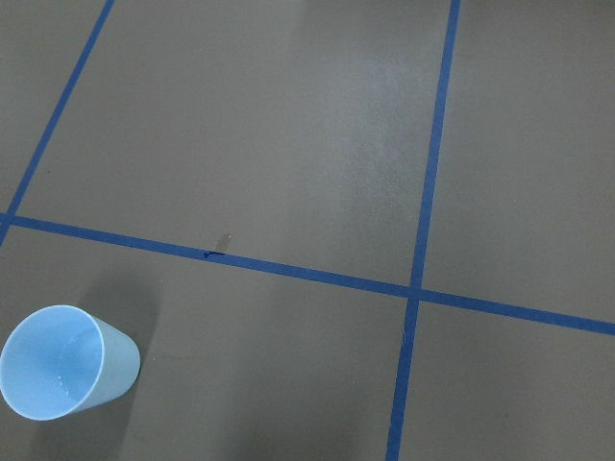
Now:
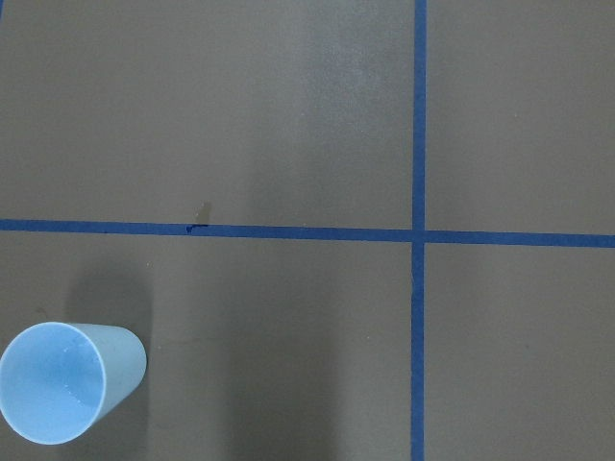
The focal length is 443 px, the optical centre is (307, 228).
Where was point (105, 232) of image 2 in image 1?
[131, 245]
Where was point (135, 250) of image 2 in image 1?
[154, 265]
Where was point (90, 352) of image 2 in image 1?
[90, 352]
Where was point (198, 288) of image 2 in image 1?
[203, 309]
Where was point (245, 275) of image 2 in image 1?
[248, 304]
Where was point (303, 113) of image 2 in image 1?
[326, 172]
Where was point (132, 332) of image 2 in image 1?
[132, 340]
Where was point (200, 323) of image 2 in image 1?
[197, 342]
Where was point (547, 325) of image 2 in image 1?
[529, 399]
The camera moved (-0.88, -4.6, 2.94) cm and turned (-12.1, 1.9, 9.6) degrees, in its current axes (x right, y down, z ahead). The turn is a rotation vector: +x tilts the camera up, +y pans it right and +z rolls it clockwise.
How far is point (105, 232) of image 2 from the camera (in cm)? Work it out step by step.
Same point in image 1: (131, 245)
Lens distortion: small
Without the rotation = (131, 245) rotated by (12.1, -1.9, -9.6) degrees = (110, 182)
Disparity in y = 182 - 232 = -50 px
Pixels from centre = 182 - 228 = -46 px
Depth = (focal length × move down - pixels from centre × move ahead) / disparity = (443 × (-4.6) - (-46) × 2.94) / (-50) = (-2037.8 - (-135.24)) / (-50) = -1902.56 / (-50) = 38.1 cm
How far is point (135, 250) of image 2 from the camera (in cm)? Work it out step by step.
Same point in image 1: (154, 265)
Lens distortion: small
Without the rotation = (154, 265) rotated by (12.1, -1.9, -9.6) degrees = (138, 198)
Disparity in y = 198 - 250 = -52 px
Pixels from centre = 198 - 228 = -30 px
Depth = (focal length × move down - pixels from centre × move ahead) / disparity = (443 × (-4.6) - (-30) × 2.94) / (-52) = (-2037.8 - (-88.2)) / (-52) = -1949.6 / (-52) = 37.5 cm
